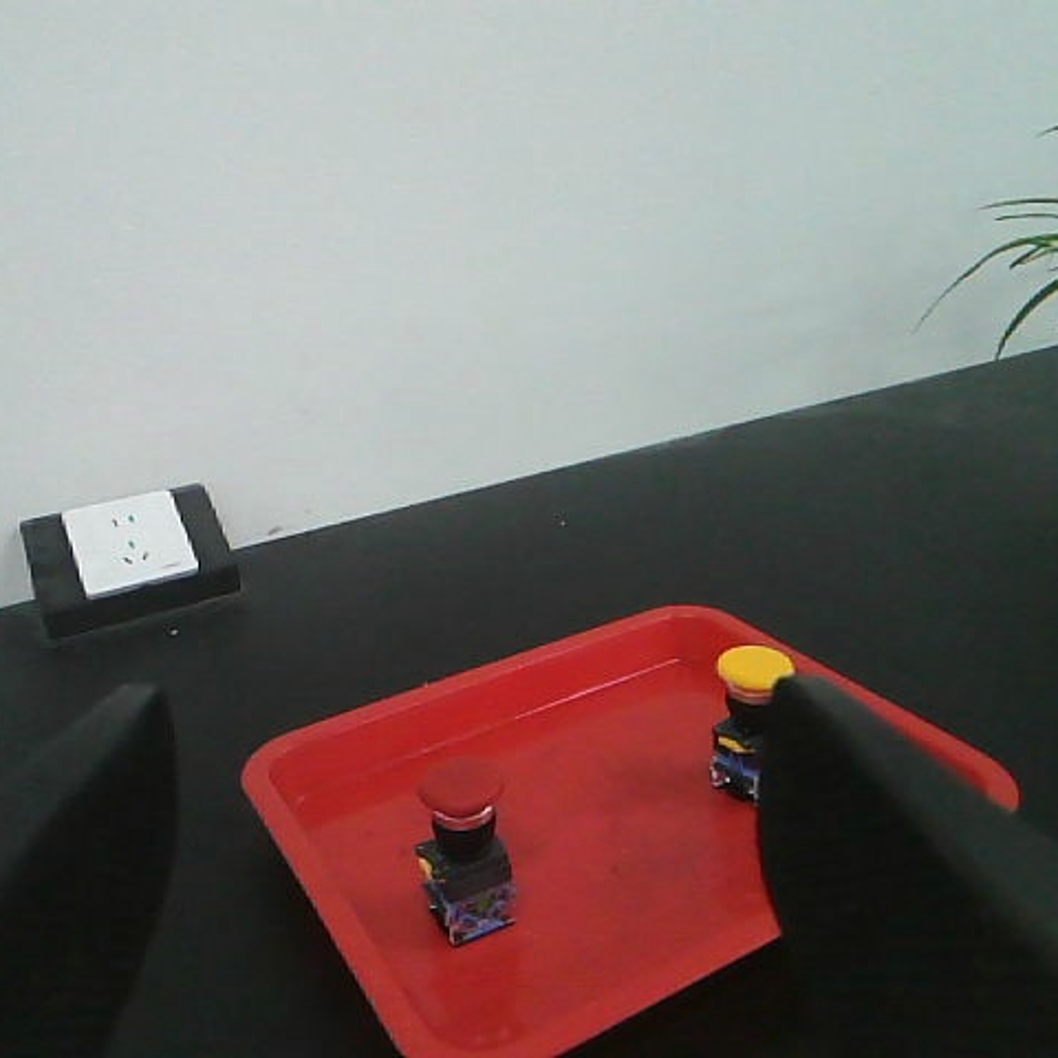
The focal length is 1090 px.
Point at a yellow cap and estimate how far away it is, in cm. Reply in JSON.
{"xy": [750, 671], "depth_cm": 56.0}
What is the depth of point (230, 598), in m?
0.871
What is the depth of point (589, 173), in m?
1.030
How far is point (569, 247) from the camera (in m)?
1.044
